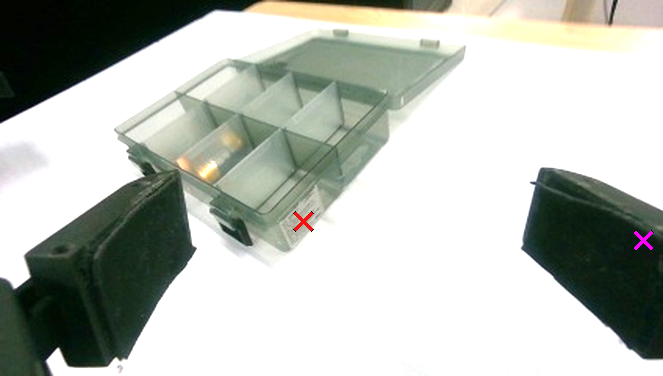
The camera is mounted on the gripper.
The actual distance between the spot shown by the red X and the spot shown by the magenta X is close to 17 cm.
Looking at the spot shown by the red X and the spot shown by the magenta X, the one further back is the spot shown by the red X.
